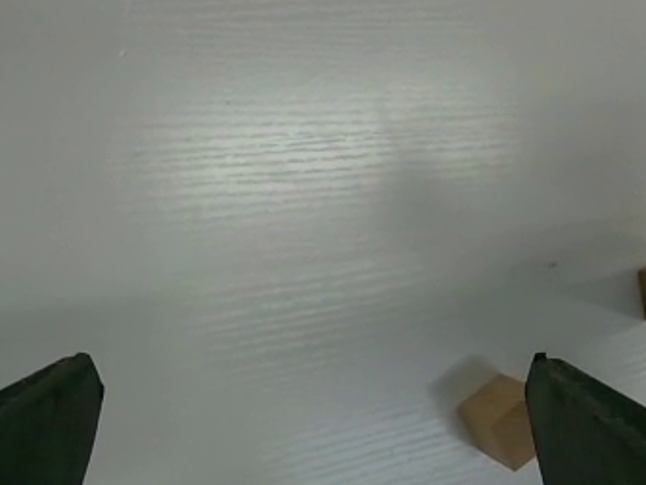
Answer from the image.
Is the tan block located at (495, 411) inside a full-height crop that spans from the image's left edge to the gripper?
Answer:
no
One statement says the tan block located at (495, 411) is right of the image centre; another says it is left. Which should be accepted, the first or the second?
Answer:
the first
